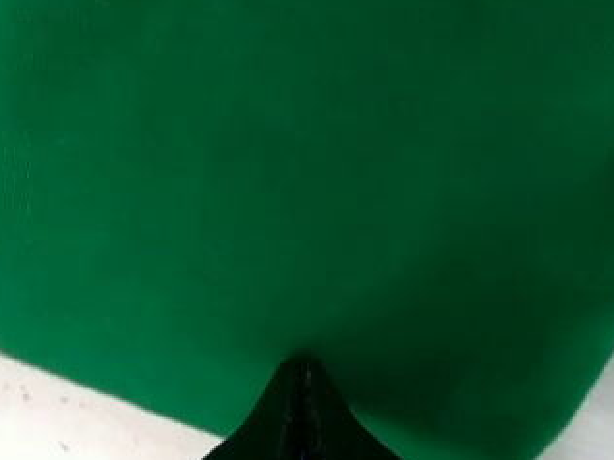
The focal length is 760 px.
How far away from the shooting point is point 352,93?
12.9 cm

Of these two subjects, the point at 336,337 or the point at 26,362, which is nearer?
the point at 336,337

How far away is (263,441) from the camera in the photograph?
0.326 ft

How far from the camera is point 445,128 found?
4.99 inches

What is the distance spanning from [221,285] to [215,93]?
43 millimetres

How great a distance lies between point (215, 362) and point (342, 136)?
67 mm

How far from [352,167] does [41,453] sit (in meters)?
0.15

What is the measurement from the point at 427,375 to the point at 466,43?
0.07 meters

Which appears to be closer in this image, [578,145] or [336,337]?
[578,145]

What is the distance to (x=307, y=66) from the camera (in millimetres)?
128

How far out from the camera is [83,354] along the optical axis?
0.19 meters

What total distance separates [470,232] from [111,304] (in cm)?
8.5

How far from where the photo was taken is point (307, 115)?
0.438ft

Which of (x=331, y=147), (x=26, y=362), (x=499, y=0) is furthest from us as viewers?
(x=26, y=362)

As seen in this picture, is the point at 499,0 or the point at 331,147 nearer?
the point at 499,0

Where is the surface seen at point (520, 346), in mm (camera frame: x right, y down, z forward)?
(41, 22, 144)

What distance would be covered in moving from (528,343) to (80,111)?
0.10 meters

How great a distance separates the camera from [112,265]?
0.17 m

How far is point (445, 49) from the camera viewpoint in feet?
0.39

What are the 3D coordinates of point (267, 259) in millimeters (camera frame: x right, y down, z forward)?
(-8, 6, 153)

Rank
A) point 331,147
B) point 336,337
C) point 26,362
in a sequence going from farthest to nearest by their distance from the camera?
point 26,362 > point 336,337 > point 331,147

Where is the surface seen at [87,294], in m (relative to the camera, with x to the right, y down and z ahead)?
(-0.050, 0.015, 0.175)

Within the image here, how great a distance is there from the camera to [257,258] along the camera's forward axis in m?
0.15
